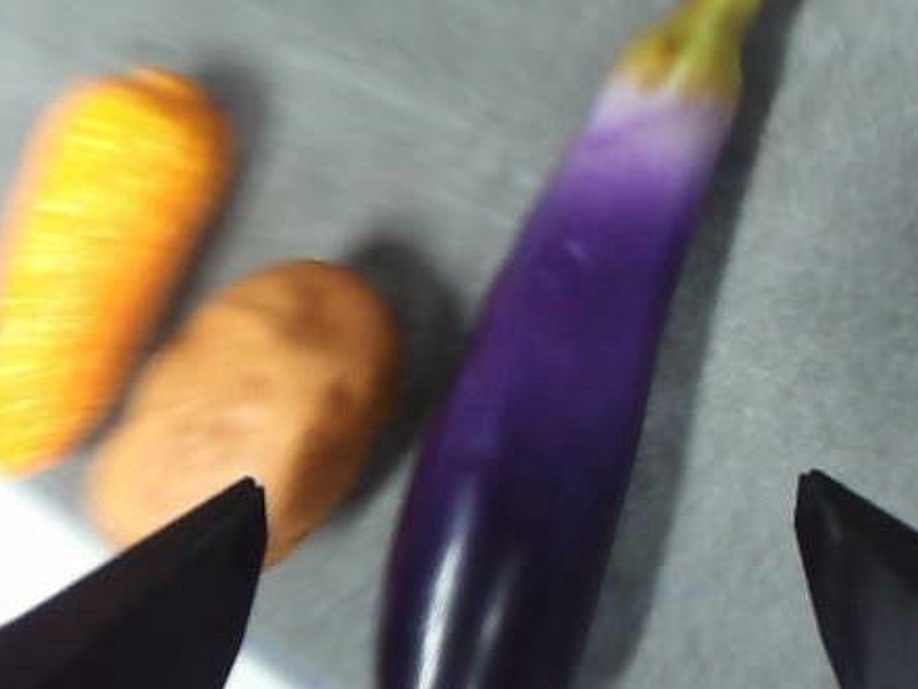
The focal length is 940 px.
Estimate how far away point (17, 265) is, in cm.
27.2
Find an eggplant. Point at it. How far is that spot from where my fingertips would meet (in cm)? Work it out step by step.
Where the fingertips would meet: at (538, 505), depth ≈ 12.3 cm
Eggplant: at (506, 523), depth ≈ 19.2 cm
Ahead = object depth − fingertip depth = 19.2 − 12.3 = 6.9 cm
Right of the fingertips ≈ -0.6 cm
Down from the fingertips ≈ 2.0 cm
Distance = √(ahead² + right² + down²) = √(6.9² + (-0.6)² + 2.0²) = 7.2 cm
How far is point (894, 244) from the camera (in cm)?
21.9
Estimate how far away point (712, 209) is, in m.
0.24
